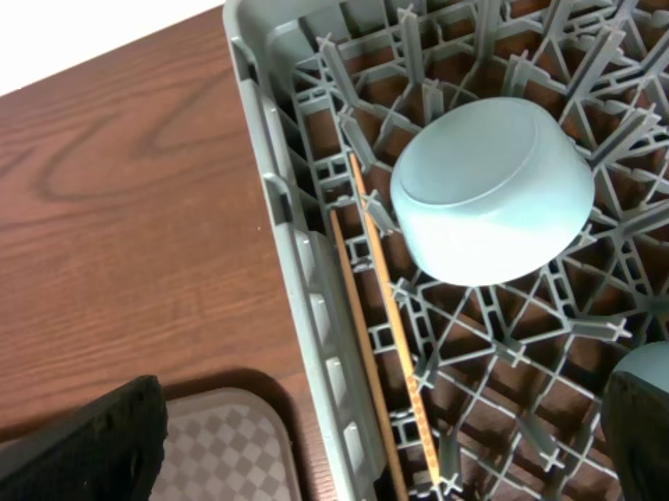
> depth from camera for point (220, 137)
39.6 cm.
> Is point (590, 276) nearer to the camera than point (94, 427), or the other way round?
Point (94, 427).
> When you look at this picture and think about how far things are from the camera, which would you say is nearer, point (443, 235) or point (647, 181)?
Point (443, 235).
